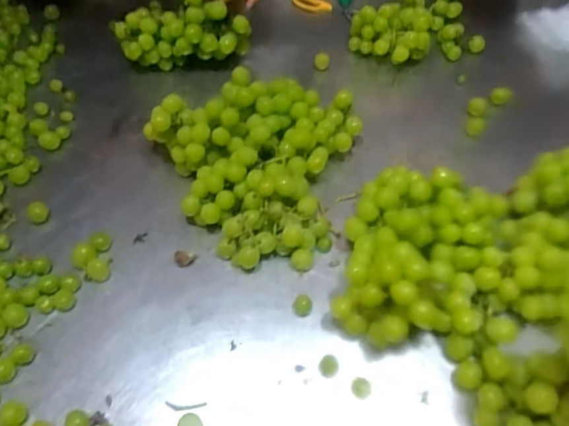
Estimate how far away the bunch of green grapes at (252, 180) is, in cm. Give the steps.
Edges: (143, 129), (361, 129)
Real span: about 28.6 cm
Span in pixels = 361 - 143 = 218 px
Focal length: about 490 px
Distance from the camera = focal length * real span / span in pixels = 490 * 28.6 / 218 = 64.3 cm
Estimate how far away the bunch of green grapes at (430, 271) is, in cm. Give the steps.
Edges: (397, 166), (397, 346)
Real span: about 20.4 cm
Span in pixels = 346 - 166 = 180 px
Distance from the camera = focal length * real span / span in pixels = 490 * 20.4 / 180 = 55.5 cm
